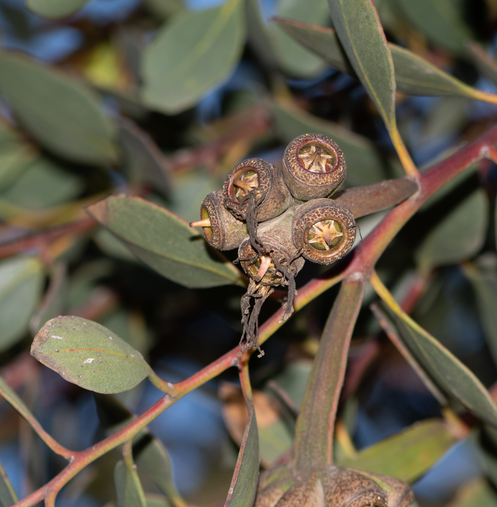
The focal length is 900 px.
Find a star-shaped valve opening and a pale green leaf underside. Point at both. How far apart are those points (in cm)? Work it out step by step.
Star-shaped valve opening: at (316, 158), depth ≈ 15.6 cm
Pale green leaf underside: at (164, 242), depth ≈ 18.6 cm
Difference in the image plane ≈ 3.3 cm
Depth difference = 18.6 − 15.6 = 3.0 cm
Distance = √(difference in the image plane² + depth difference²) = √(3.3² + 3.0²) = 4.5 cm
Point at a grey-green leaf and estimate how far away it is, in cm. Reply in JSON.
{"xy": [402, 61], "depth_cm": 18.8}
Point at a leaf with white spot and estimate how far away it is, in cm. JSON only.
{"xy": [89, 355], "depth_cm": 16.1}
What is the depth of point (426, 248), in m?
0.237
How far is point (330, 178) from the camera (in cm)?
15.4
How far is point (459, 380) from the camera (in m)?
0.178
